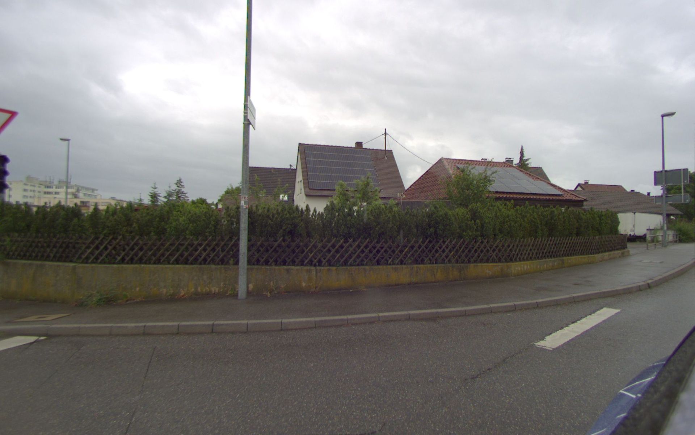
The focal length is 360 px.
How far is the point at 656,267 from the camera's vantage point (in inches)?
410

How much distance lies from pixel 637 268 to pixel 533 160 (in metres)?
37.7

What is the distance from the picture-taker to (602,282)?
7937mm

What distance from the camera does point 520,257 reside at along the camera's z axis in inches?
362

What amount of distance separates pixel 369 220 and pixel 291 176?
46110 millimetres

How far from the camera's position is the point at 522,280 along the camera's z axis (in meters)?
8.41

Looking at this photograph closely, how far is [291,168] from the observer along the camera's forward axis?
178 ft

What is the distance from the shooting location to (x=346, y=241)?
314 inches

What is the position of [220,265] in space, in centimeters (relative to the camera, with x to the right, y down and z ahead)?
(-251, 103, 739)

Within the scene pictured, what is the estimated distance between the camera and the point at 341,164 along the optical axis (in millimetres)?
32644

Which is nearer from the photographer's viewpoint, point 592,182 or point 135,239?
point 135,239

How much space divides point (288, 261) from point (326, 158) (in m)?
25.8

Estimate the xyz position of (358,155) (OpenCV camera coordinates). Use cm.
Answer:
(152, -529, 3402)

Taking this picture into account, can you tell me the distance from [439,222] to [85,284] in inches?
304

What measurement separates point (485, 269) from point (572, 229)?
489cm

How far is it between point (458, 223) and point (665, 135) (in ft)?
72.7

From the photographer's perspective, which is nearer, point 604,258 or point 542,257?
point 542,257

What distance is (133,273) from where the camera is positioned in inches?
291

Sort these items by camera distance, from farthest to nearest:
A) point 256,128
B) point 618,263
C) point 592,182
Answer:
point 592,182 → point 618,263 → point 256,128

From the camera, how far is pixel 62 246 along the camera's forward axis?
26.1 feet

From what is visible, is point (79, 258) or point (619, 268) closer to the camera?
point (79, 258)

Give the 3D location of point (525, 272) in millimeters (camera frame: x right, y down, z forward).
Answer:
(4681, 1445, 9224)

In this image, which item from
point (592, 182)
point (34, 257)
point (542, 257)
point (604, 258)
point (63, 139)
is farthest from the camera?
point (592, 182)
